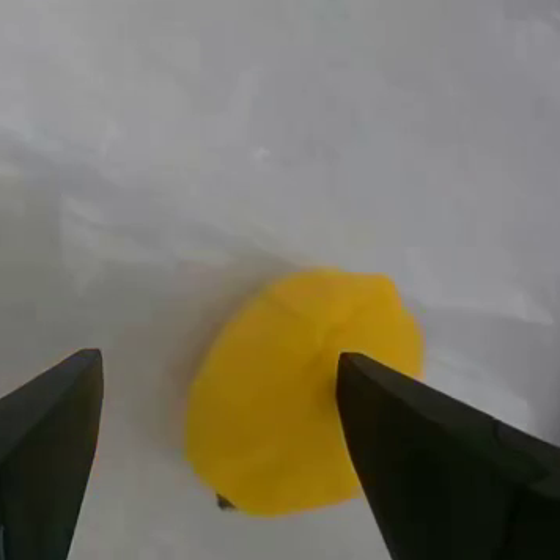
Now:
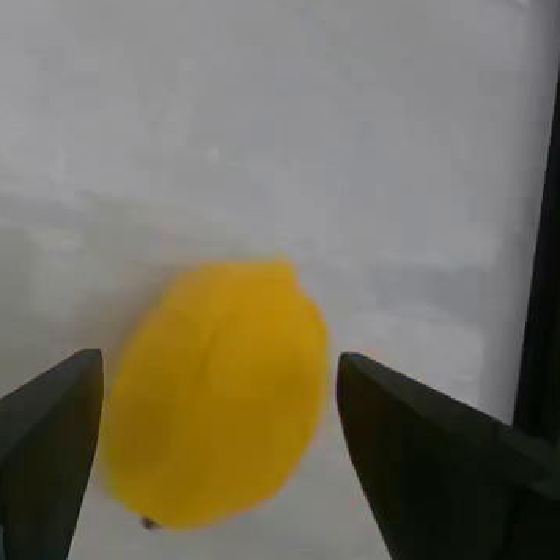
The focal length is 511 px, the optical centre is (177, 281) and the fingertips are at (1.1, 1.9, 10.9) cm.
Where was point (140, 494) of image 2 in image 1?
[220, 476]
